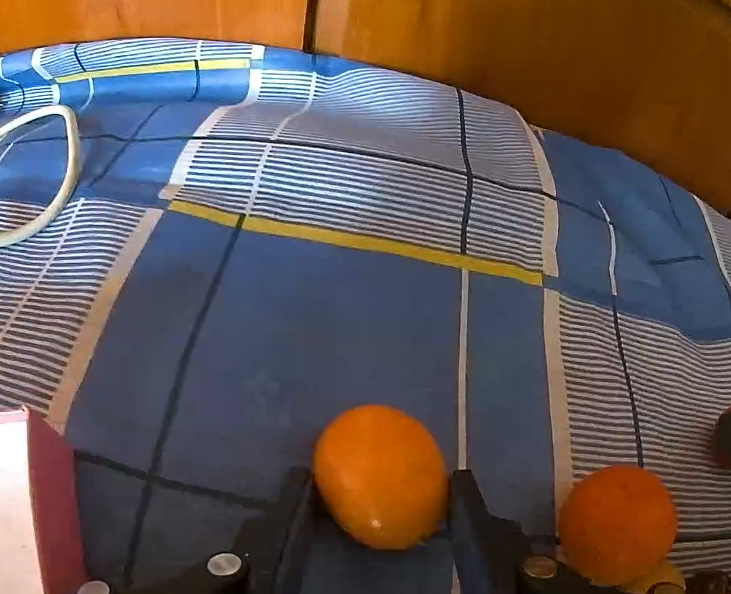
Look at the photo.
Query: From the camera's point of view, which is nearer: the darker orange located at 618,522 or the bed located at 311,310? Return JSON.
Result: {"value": "darker orange"}
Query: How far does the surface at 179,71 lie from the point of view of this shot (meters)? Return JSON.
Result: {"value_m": 0.253}
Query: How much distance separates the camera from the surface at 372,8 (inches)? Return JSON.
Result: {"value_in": 9.5}
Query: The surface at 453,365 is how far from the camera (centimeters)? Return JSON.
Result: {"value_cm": 15.4}
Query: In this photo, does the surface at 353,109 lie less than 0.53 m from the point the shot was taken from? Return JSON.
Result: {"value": true}
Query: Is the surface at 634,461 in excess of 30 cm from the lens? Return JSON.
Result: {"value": false}
